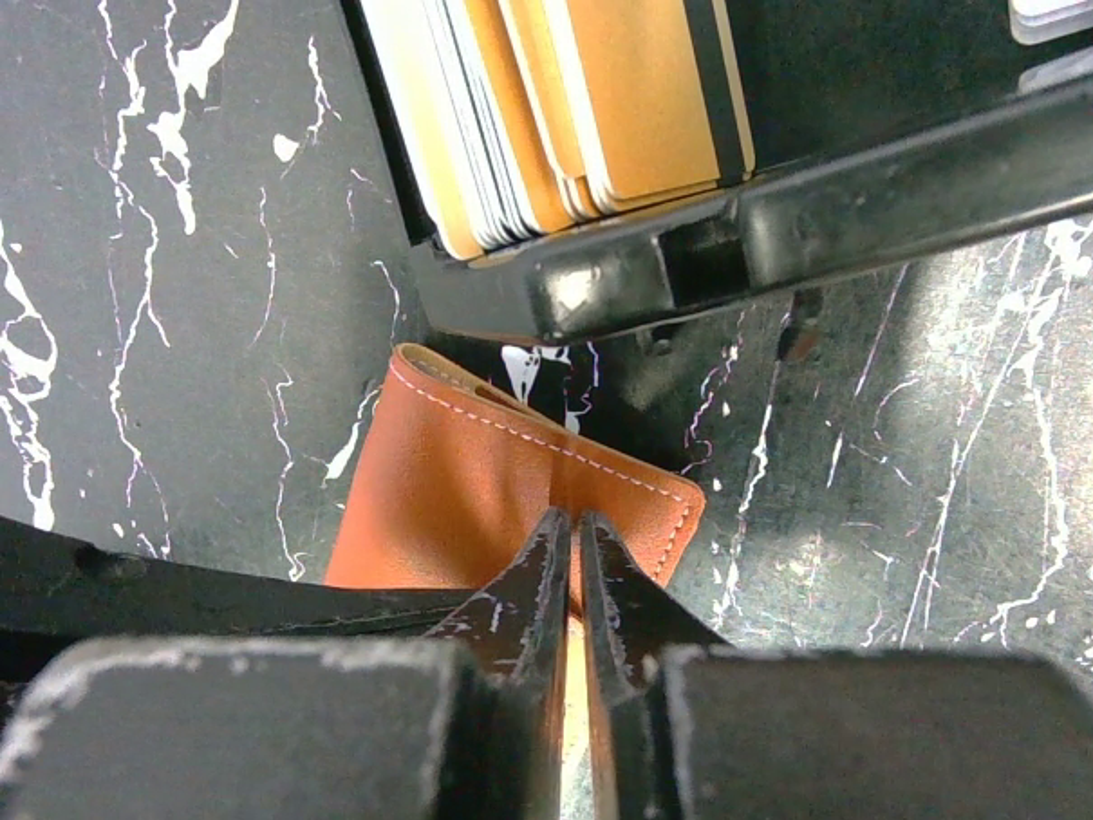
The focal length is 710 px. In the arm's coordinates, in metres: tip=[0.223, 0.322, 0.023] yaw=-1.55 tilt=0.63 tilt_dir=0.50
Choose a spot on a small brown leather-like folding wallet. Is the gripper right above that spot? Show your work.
Small brown leather-like folding wallet: pixel (463, 468)
Going straight down, the gripper lands at: (578, 531)
Gap right in the picture ~ -0.025 m
Gap up in the picture ~ 0.013 m
Picture right, in the arm's axes = (cos(yaw), sin(yaw)) = (cos(-1.55), sin(-1.55)) = (0.021, -1.000)
Picture up, in the arm's axes = (-sin(yaw), cos(yaw)) = (1.000, 0.021)
Move = gap right * picture right + gap up * picture up = -0.025 * (0.021, -1.000) + 0.013 * (1.000, 0.021) = (0.012, 0.025) m
Target = tip + move = (0.223, 0.322) + (0.012, 0.025) = (0.235, 0.347) m
Length of the move = sqrt(0.012**2 + 0.025**2) = 0.028 m
Lined up (within 0.02 m)? 0.028 >= 0.02, so no
